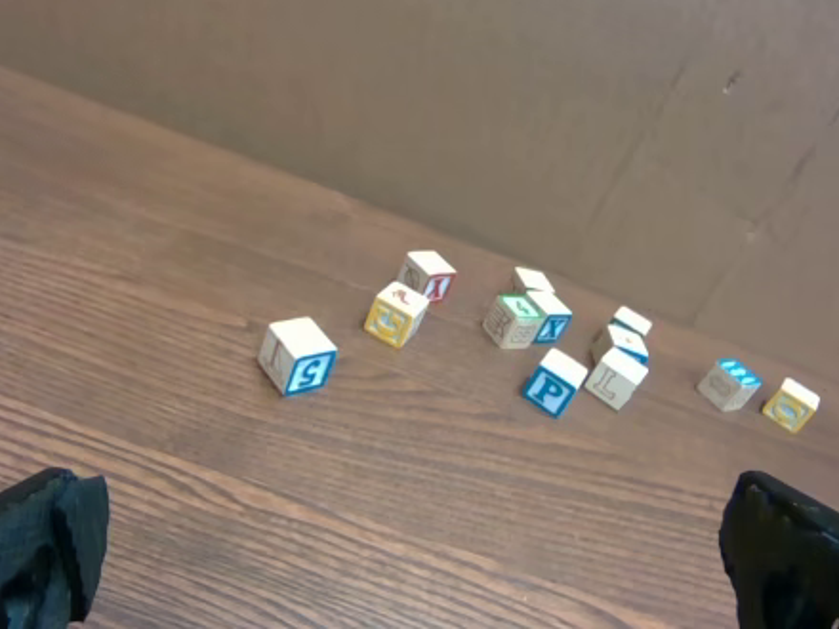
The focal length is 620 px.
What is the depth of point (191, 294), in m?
0.399
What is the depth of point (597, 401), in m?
0.464
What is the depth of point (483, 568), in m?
0.302
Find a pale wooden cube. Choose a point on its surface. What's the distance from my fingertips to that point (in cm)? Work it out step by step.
Where the fingertips would meet: pixel (384, 507), depth ~ 9.5 cm
Pale wooden cube: pixel (298, 355), depth ~ 34.1 cm
Forward = object depth - fingertip depth = 34.1 - 9.5 = 24.6 cm
Right of the fingertips ~ -5.0 cm
Down from the fingertips ~ 0.3 cm
Total distance = sqrt(forward**2 + right**2 + down**2) = sqrt(24.6**2 + (-5.0)**2 + 0.3**2) = 25.1 cm
